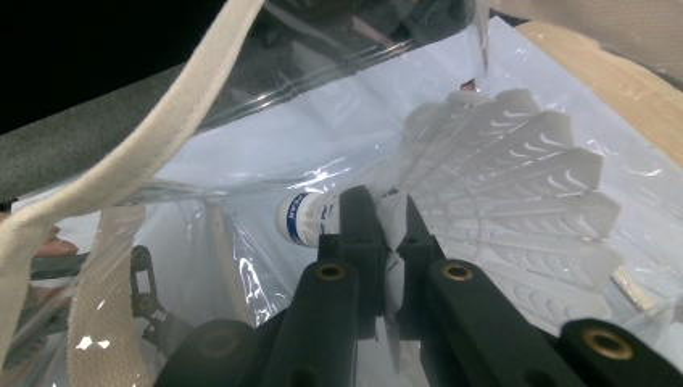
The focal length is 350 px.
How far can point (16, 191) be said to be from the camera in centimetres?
103.0

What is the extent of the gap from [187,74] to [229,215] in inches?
7.37

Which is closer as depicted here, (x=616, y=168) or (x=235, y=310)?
(x=235, y=310)

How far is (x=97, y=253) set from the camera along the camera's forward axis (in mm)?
118

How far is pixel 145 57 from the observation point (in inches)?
43.81

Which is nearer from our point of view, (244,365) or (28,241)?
(244,365)

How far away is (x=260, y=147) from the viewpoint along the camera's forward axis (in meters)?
0.31

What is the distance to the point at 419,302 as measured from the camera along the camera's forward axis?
0.08 metres

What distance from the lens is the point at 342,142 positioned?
0.30m

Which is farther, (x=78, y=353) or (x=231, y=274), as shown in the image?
(x=231, y=274)

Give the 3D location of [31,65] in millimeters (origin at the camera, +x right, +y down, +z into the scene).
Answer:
(-861, -355, 968)

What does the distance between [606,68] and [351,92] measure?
26.0 cm

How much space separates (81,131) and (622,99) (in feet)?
4.45

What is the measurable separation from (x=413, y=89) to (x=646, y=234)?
0.21 metres

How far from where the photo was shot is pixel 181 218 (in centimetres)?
27.4

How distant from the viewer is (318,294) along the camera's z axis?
0.210 feet

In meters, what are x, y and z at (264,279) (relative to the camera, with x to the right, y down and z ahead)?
(-0.053, 0.060, 0.243)
